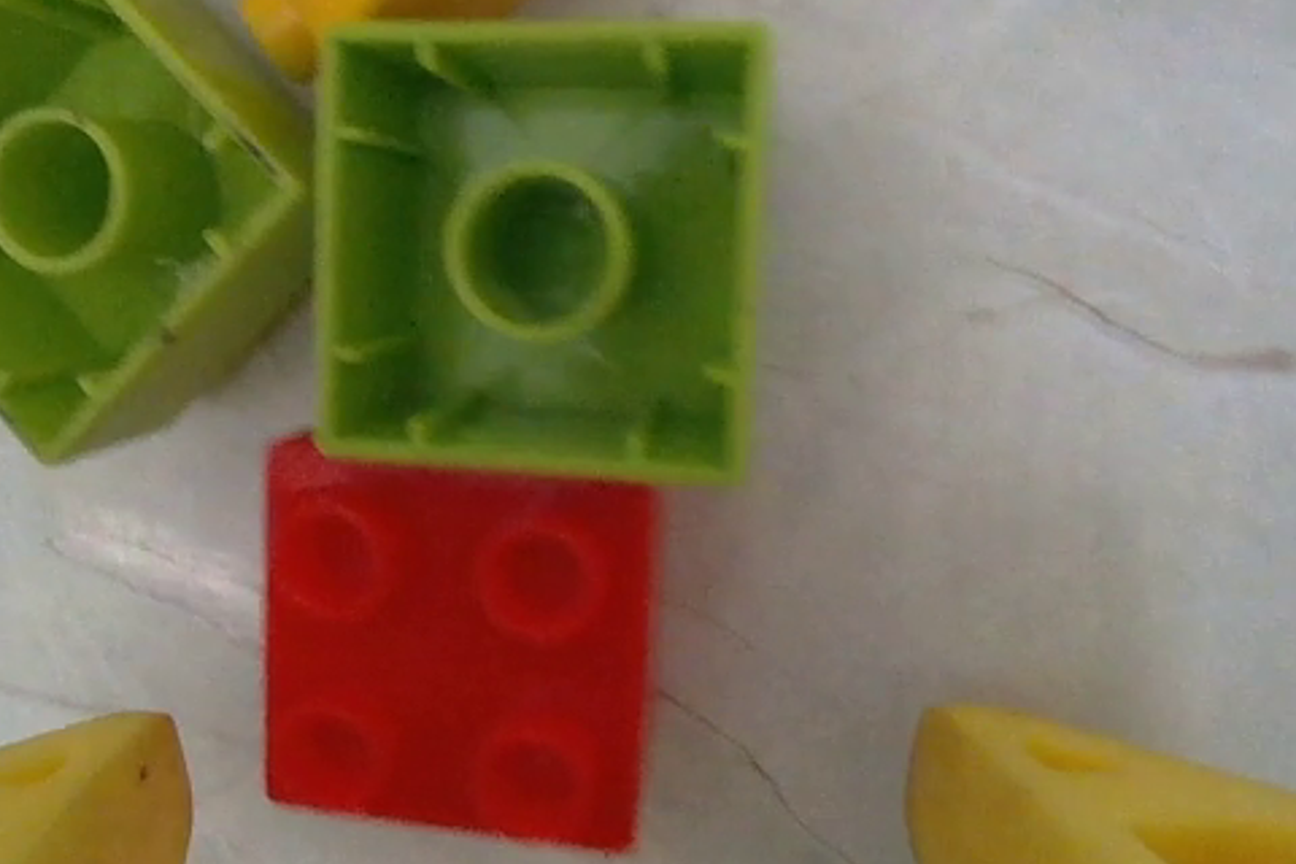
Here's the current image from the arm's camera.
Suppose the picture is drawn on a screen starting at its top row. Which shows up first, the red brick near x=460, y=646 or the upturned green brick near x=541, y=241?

the upturned green brick

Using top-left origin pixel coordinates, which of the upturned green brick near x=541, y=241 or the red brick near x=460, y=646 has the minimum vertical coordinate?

the upturned green brick

